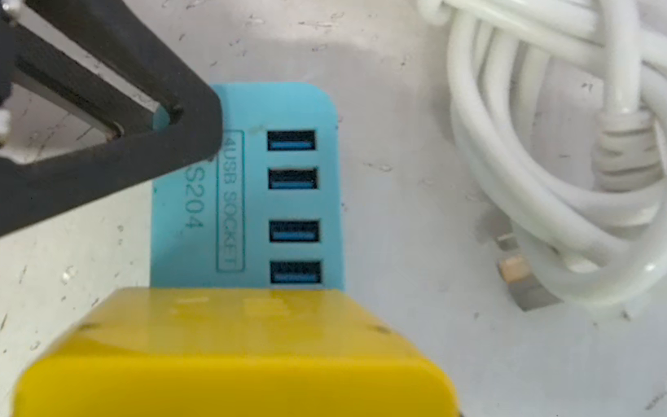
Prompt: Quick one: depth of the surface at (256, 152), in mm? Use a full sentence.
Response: From the lens, the surface at (256, 152) is about 141 millimeters away.

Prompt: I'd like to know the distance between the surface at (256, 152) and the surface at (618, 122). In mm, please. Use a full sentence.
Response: distance from the surface at (256, 152) to the surface at (618, 122) is roughly 90 millimeters

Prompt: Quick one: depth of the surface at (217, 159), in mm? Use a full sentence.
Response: Seen from the camera, the surface at (217, 159) lies at a depth of 139 millimeters.

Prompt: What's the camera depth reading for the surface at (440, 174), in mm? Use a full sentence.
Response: The z-distance from the camera to the surface at (440, 174) is 184 millimeters.

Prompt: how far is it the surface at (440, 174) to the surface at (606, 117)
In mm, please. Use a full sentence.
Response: As the crow flies, the surface at (440, 174) to the surface at (606, 117) is 48 millimeters.

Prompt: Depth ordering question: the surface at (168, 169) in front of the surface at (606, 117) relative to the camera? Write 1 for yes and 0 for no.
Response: 1

